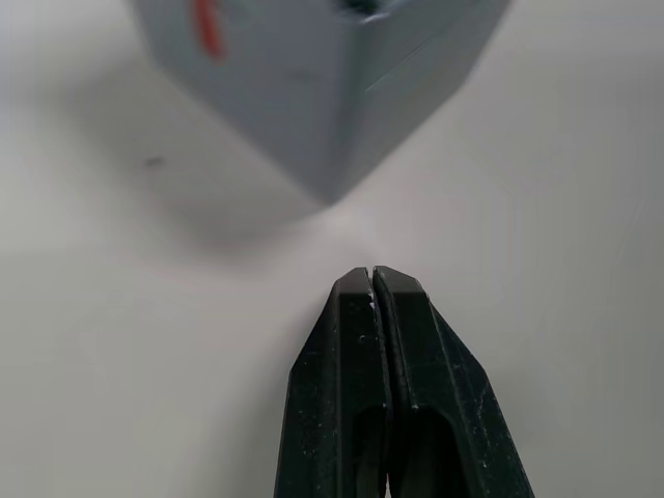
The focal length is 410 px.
I'm trying to figure out if the point at (352,201) or the point at (382,286) is closer to the camera. Which?
the point at (382,286)
Do you think the point at (338,301) or the point at (257,170) is closer to the camera?
the point at (338,301)
Okay, the point at (414,54) versus the point at (359,346): which one's closer to the camera?
the point at (359,346)
